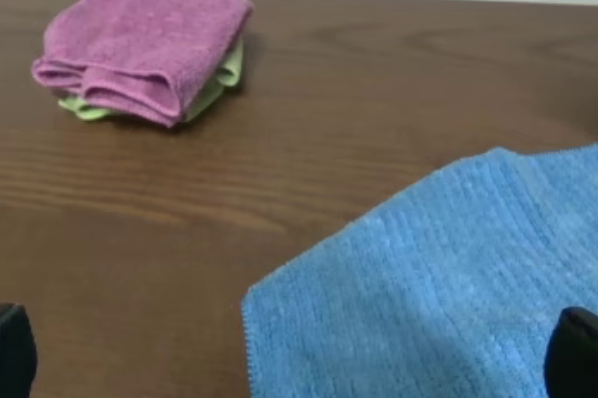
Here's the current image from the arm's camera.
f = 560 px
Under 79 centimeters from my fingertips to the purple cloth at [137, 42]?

yep

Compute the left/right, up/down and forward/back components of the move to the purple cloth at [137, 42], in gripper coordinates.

10.6 centimeters to the left, 4.2 centimeters down and 31.6 centimeters forward

